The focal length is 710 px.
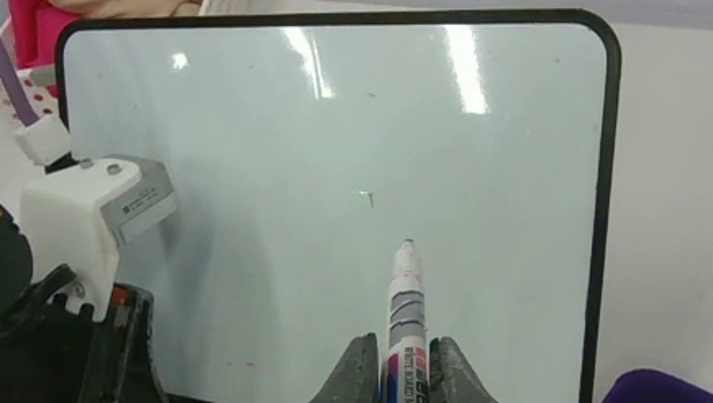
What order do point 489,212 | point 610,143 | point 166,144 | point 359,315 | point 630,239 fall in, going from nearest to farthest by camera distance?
point 610,143 < point 489,212 < point 359,315 < point 166,144 < point 630,239

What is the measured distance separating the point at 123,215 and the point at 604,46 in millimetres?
218

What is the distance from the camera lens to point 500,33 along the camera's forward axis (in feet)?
1.007

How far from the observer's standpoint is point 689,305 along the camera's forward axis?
0.405m

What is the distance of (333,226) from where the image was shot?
353 millimetres

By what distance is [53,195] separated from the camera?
0.311 metres

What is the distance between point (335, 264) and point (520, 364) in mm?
103

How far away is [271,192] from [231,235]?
0.113 feet

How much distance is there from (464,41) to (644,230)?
0.729 ft

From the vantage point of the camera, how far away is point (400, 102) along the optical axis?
330mm

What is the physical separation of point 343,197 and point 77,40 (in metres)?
0.173

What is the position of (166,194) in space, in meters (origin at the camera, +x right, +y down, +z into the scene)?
(-0.092, -0.003, 0.357)

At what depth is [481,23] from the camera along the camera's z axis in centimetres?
31.0

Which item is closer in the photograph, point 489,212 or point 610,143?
point 610,143

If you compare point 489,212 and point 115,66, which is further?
point 115,66

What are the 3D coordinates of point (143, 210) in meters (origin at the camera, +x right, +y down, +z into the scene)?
(-0.098, 0.005, 0.338)

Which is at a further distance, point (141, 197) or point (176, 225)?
point (176, 225)

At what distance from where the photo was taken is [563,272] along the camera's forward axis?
30.9 centimetres

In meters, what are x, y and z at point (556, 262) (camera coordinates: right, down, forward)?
(0.090, 0.027, 0.309)

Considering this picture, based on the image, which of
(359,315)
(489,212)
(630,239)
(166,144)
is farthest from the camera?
(630,239)

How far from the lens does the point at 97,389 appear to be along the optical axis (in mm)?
302

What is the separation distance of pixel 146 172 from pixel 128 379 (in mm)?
95

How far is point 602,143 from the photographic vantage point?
29.5 centimetres
